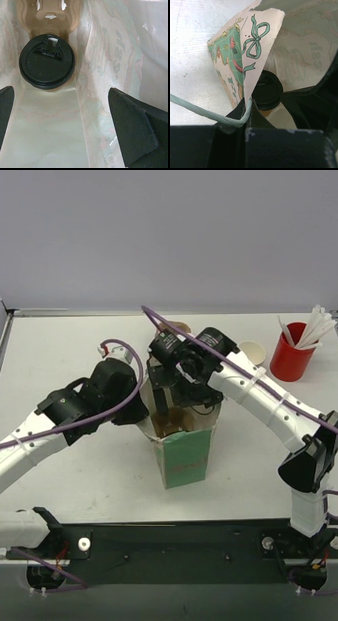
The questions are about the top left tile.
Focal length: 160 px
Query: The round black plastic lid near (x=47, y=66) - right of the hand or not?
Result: no
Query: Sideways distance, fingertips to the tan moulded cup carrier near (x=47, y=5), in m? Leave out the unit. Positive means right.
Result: -0.026
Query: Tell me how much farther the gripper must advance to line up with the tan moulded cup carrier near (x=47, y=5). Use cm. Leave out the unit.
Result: 19.6
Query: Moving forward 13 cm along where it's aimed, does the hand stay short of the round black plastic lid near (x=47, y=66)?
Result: no
